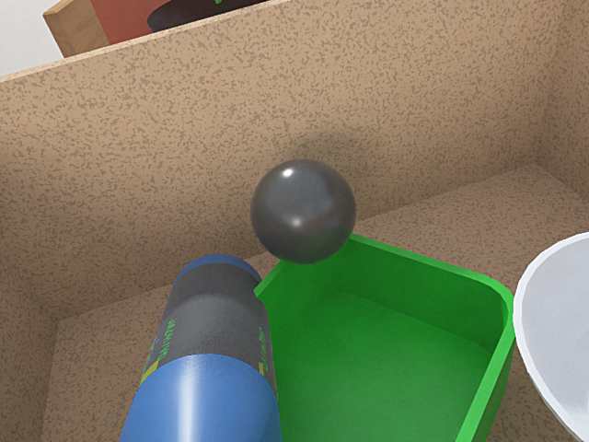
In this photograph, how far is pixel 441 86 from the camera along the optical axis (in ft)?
1.009

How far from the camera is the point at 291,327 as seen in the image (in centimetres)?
28.8

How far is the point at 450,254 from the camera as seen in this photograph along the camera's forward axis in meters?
0.318

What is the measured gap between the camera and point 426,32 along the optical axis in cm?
28.3

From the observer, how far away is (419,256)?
0.818 ft

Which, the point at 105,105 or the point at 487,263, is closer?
the point at 105,105

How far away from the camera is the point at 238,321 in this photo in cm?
20.8

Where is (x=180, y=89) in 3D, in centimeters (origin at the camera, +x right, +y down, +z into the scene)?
(-6.4, -7.3, 26.3)

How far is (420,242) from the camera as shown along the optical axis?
33.1 centimetres

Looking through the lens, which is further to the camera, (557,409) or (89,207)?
(89,207)

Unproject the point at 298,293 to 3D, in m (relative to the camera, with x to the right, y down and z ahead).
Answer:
(0.002, 0.044, 0.284)

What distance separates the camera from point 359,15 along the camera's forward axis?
0.265 metres

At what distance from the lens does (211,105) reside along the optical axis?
0.898 feet

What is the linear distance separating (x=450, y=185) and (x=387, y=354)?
15.6 cm

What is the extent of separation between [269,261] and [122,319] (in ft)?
0.359

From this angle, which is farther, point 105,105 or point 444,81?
point 444,81

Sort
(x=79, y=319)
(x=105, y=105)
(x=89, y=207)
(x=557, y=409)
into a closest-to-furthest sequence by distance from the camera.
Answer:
(x=557, y=409) → (x=105, y=105) → (x=89, y=207) → (x=79, y=319)

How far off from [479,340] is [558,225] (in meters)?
0.117

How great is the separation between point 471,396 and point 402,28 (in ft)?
0.681

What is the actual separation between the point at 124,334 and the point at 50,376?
5.1cm

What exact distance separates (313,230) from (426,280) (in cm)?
7.3

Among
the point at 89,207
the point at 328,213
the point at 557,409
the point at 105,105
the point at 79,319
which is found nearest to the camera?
the point at 557,409

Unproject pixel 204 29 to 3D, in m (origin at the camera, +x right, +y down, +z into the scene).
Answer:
(-0.047, -0.101, 0.248)
